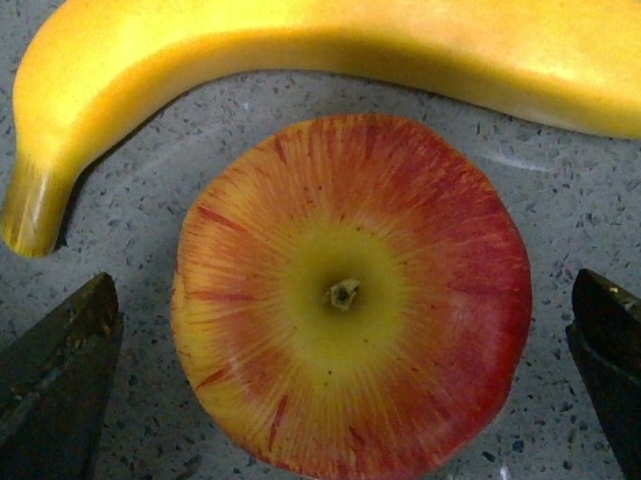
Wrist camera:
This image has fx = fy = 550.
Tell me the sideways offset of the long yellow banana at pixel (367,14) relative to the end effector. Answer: Right by 1.2 centimeters.
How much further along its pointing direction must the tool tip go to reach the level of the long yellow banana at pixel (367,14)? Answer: 5.7 centimeters.
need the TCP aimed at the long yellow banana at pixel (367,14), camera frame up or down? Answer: Up.
